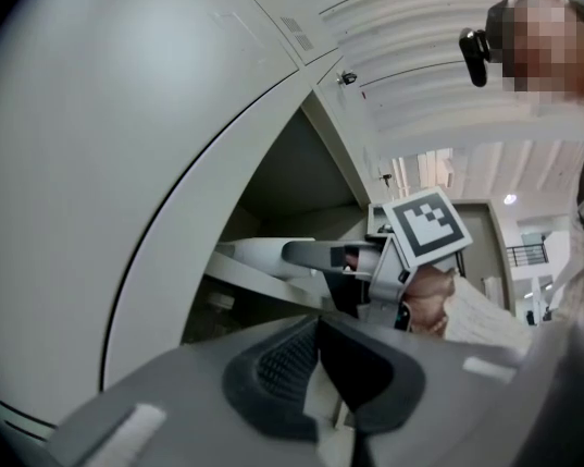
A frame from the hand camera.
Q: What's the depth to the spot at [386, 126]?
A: Close to 132.1 centimeters.
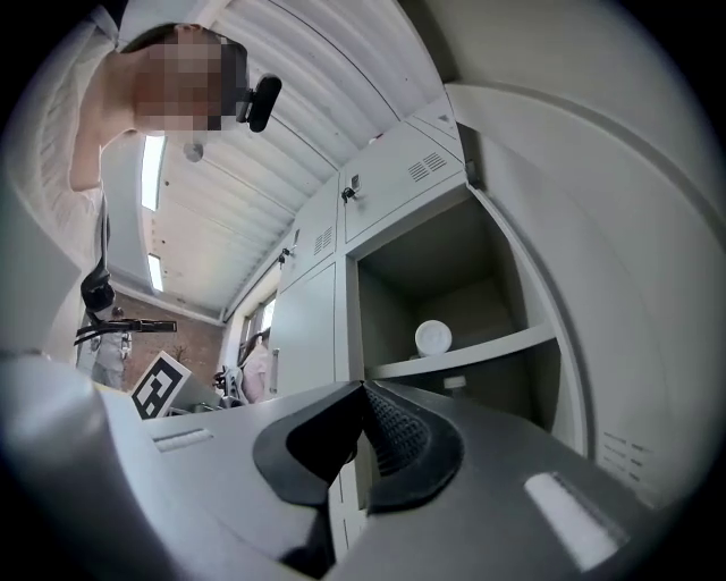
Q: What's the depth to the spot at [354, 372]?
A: Close to 23.2 centimeters.
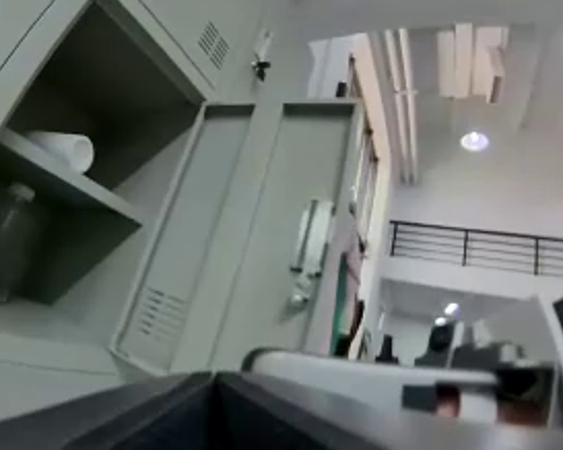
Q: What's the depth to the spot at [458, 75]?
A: Close to 432.3 centimeters.
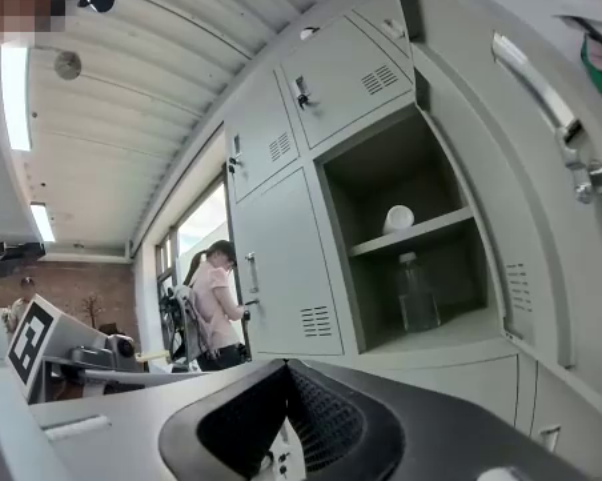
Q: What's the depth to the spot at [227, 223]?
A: Close to 195.9 centimeters.
